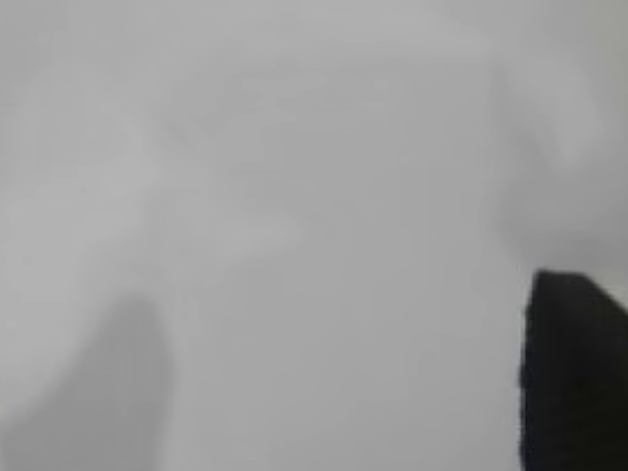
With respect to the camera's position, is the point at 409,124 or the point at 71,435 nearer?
the point at 71,435

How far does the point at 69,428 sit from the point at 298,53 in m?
0.103

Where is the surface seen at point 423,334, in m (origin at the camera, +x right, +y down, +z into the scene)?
(0.025, 0.023, 0.282)

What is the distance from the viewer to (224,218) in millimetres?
268

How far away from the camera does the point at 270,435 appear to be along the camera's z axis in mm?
262

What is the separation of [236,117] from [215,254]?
33 millimetres

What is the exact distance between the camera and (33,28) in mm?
260

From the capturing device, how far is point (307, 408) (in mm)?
267

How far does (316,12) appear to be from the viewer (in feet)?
0.951

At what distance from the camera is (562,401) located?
4.51 inches

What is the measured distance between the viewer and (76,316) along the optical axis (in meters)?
0.251

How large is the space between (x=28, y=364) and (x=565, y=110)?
0.504ft

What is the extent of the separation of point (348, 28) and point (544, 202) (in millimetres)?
67

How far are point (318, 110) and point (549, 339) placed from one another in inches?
6.80

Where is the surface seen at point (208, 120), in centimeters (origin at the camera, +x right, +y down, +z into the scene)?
(-2.4, -2.7, 27.2)

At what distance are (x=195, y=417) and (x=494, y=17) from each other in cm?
13.2

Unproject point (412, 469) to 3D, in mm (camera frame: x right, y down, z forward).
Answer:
(22, 51, 273)

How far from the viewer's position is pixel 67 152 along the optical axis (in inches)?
10.13

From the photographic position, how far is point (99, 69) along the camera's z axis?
264 millimetres
